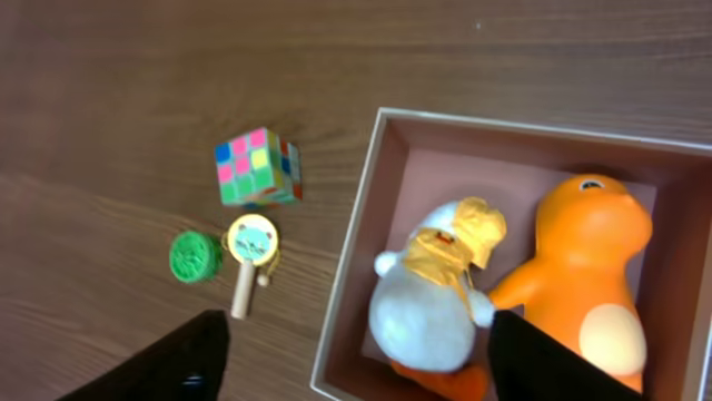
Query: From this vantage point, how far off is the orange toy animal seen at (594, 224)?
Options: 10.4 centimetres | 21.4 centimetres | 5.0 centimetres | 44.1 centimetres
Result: 21.4 centimetres
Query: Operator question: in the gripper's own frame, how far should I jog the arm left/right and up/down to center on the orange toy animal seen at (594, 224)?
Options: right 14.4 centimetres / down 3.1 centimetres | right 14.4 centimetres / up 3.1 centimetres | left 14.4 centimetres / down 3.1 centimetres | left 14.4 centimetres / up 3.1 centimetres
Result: right 14.4 centimetres / down 3.1 centimetres
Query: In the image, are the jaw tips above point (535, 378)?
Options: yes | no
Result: yes
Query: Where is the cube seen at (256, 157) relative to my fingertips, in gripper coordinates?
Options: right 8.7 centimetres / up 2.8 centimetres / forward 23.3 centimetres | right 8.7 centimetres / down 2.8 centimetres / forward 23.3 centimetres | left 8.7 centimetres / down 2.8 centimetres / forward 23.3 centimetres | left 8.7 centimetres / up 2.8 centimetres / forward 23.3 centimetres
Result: left 8.7 centimetres / down 2.8 centimetres / forward 23.3 centimetres
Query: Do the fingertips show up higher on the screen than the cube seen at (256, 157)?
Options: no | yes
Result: no
